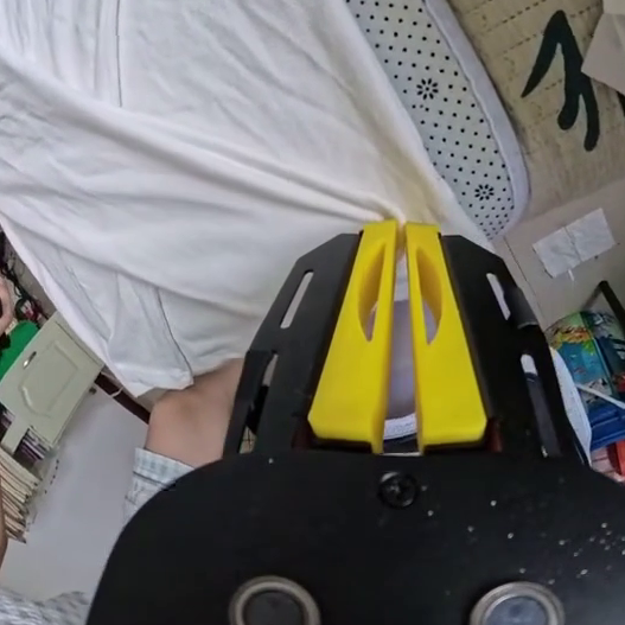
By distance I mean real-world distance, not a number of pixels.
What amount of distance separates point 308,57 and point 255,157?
6.9 centimetres

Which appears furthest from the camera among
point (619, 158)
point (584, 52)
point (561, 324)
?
point (561, 324)

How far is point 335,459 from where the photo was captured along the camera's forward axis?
5.7cm

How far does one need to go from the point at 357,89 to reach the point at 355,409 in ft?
0.502

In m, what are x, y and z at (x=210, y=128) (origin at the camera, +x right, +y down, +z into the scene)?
(-0.071, -0.111, 0.192)

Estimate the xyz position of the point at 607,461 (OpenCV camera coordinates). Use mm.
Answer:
(755, 477, 650)

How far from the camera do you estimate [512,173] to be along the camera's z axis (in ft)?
0.527

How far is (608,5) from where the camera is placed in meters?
0.054

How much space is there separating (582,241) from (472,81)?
87.4cm

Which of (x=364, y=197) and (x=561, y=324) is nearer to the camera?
(x=364, y=197)

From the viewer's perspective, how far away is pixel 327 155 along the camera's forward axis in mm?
182

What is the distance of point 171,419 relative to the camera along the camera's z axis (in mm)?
489

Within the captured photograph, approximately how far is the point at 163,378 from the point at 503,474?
1.577 ft

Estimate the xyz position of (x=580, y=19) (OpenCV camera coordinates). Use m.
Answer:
(0.134, -0.151, 0.089)

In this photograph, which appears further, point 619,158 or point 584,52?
point 619,158

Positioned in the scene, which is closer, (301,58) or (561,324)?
(301,58)

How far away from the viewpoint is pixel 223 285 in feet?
0.962

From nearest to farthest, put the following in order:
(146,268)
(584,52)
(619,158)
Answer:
(584,52) < (619,158) < (146,268)

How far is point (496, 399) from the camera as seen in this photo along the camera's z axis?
62 millimetres

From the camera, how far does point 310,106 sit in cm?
16.3

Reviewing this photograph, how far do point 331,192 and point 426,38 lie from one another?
106 mm

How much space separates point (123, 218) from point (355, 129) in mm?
207

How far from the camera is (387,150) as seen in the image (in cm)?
16.3
